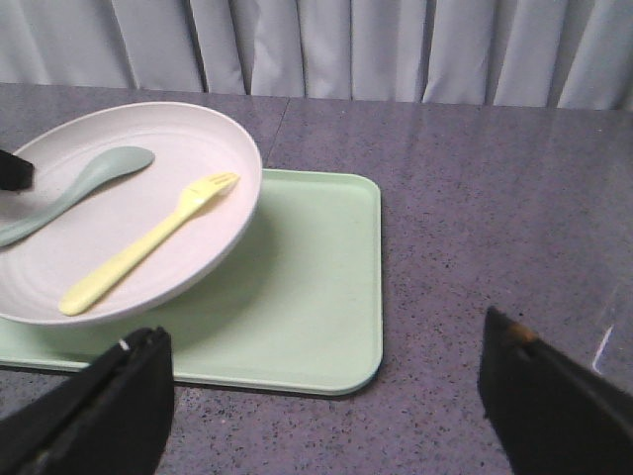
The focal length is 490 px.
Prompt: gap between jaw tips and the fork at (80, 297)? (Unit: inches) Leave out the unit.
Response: 11.1

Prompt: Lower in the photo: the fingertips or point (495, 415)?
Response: point (495, 415)

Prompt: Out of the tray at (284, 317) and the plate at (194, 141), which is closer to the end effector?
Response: tray

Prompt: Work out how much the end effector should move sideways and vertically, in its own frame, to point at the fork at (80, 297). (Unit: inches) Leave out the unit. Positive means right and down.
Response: -6.6, 3.8

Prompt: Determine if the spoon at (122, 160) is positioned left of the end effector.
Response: yes

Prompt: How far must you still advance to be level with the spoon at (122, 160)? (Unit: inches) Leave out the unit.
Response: 13.0

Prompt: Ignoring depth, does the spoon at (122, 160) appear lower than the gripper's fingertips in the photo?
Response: no

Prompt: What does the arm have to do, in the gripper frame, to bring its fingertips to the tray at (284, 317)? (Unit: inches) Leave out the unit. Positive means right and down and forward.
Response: -1.0, 4.8, 8.7

